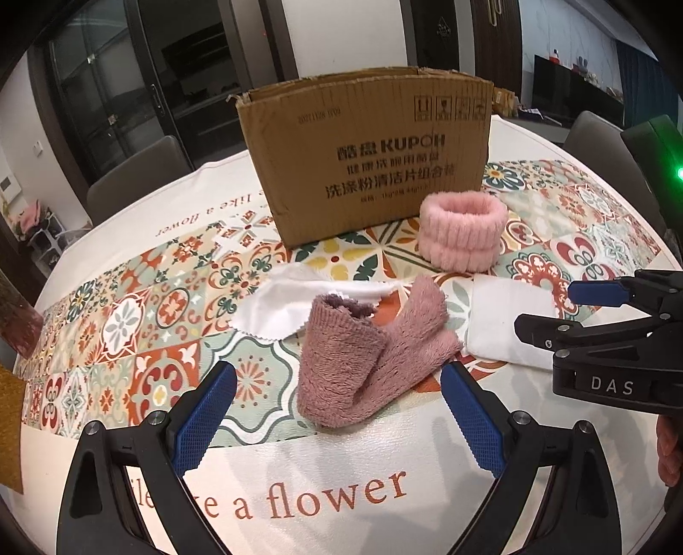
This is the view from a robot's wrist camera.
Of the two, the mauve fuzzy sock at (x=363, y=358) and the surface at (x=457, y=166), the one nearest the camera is the mauve fuzzy sock at (x=363, y=358).
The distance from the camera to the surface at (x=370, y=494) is 122 millimeters.
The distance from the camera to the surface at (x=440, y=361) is 162 millimeters.
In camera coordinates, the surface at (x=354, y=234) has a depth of 266 millimeters.
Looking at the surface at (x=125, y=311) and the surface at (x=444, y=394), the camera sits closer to the surface at (x=444, y=394).
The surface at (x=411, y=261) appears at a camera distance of 231 millimeters.
